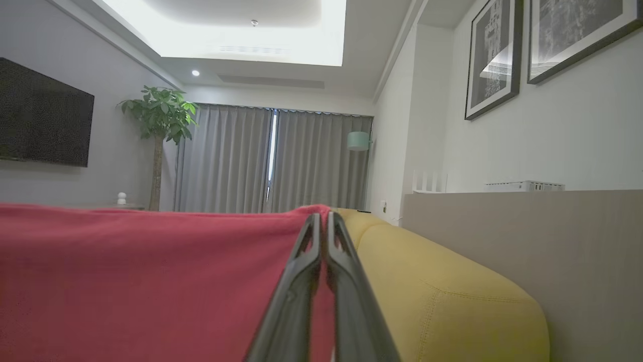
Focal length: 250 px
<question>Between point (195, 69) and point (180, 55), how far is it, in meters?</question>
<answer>0.373 m</answer>
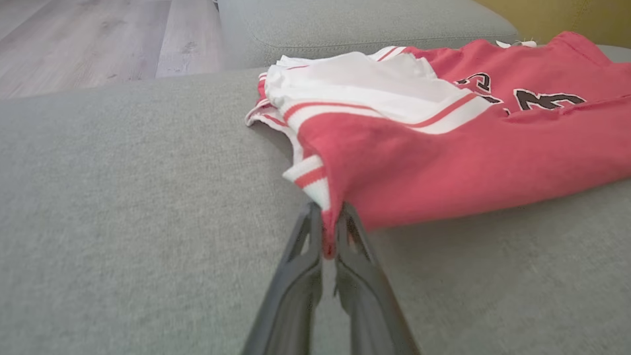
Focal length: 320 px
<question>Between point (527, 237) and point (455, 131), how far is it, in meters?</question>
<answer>0.069 m</answer>
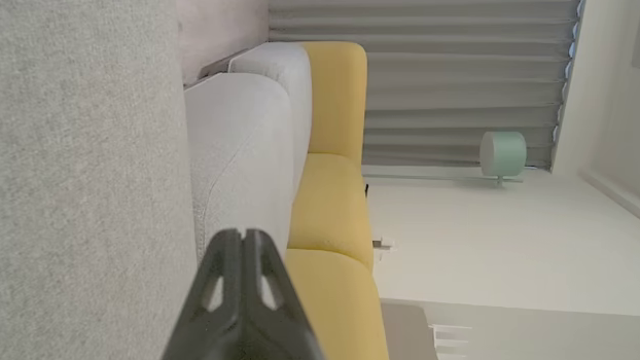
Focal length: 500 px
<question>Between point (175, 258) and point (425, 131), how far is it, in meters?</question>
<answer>3.559 m</answer>
